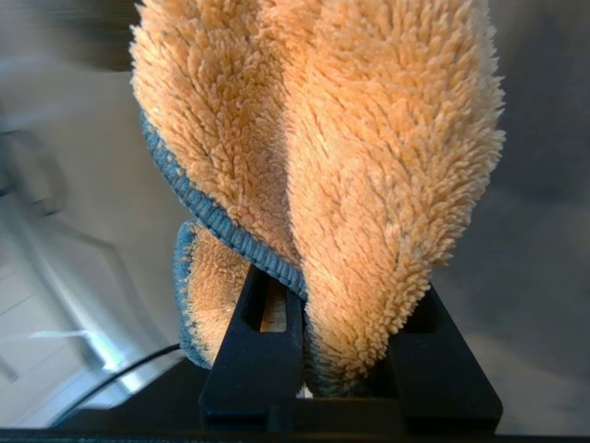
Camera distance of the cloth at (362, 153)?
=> It's about 0.066 metres away.
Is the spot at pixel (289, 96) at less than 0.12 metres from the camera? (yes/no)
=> yes
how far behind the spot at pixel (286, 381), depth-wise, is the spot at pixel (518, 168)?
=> Around 0.081 metres deeper.
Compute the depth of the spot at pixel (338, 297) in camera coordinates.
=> Roughly 0.074 metres from the viewpoint.
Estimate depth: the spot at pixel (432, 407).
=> Close to 0.065 metres.
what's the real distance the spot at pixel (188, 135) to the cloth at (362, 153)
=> Looks like 0.031 metres.
